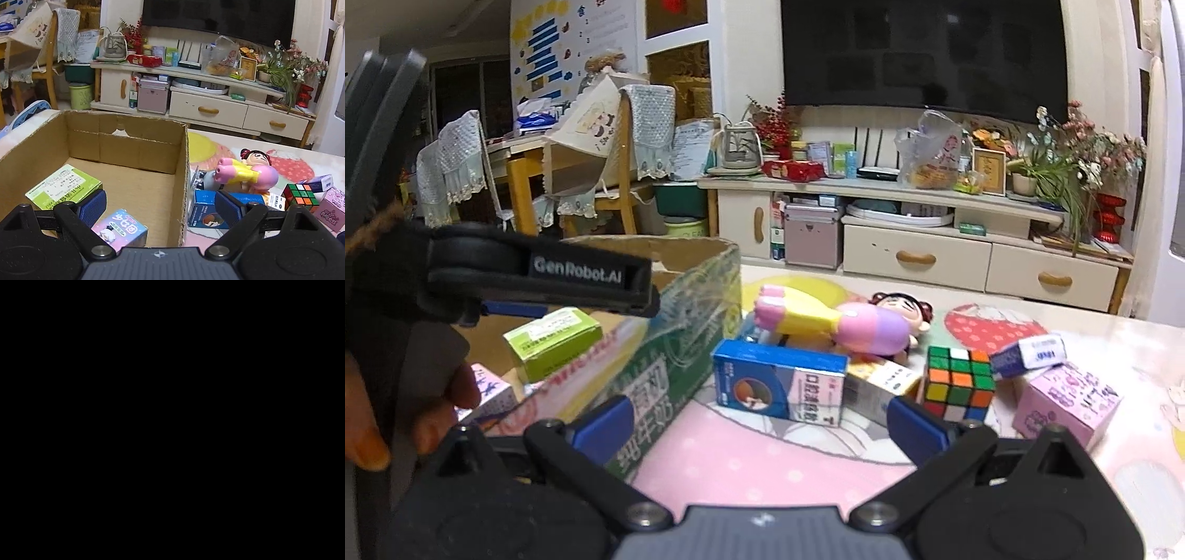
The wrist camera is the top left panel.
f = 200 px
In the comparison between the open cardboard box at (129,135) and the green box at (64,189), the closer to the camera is the green box.
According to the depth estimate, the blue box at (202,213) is 26.0 centimetres from the camera.
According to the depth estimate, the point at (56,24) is 104.4 centimetres from the camera.
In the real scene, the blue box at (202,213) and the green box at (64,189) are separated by 18.0 centimetres, point to point.
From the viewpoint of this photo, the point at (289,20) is 113.0 centimetres away.
